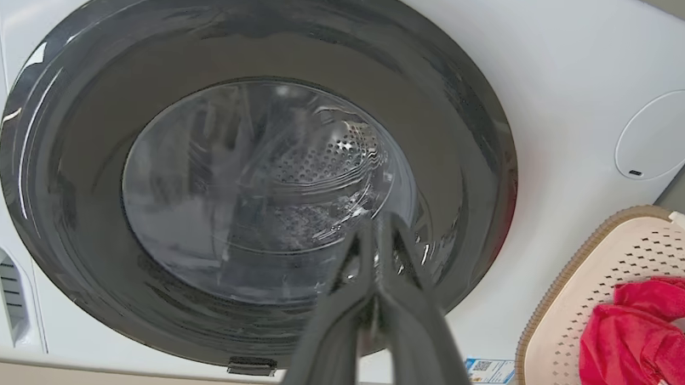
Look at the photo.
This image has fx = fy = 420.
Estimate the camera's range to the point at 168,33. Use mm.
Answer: 297mm
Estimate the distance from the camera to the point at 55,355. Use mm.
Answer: 579mm
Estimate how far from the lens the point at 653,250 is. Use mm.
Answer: 407mm
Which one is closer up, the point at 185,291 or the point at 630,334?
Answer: the point at 630,334
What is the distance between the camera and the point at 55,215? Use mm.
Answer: 395mm
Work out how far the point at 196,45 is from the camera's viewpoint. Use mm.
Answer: 305mm
